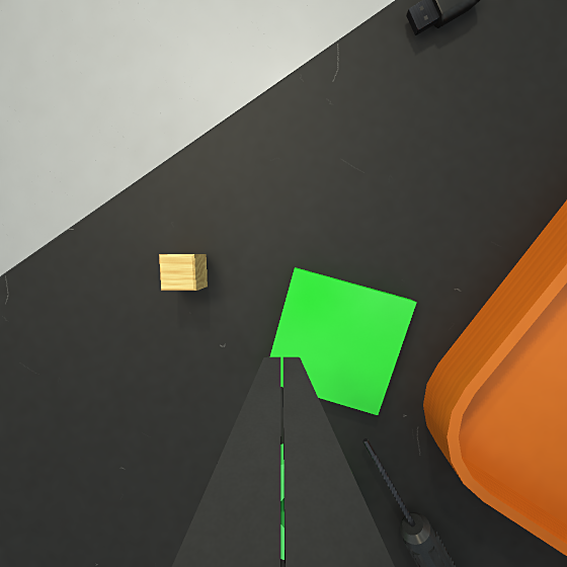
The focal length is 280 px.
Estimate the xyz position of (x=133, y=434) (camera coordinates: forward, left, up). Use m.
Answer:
(0.199, 0.107, -0.107)

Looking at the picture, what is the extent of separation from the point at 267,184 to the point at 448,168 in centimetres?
10.5

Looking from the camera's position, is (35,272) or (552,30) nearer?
(552,30)

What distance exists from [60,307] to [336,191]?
199mm

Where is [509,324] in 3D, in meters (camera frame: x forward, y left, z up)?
(0.143, -0.115, -0.021)

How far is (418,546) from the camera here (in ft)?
0.556

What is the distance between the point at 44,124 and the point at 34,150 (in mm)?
78

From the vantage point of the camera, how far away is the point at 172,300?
0.185 metres

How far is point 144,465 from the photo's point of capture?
0.661 ft

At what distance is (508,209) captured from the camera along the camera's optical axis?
0.162 metres

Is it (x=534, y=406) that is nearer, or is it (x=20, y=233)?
(x=534, y=406)

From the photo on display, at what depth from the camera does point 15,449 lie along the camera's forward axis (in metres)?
0.209

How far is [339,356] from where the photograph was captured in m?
0.170

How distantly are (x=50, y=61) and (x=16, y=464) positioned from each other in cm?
103.1

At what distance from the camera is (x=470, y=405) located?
0.570 ft

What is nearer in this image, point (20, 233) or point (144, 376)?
point (144, 376)

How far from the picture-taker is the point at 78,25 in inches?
29.64
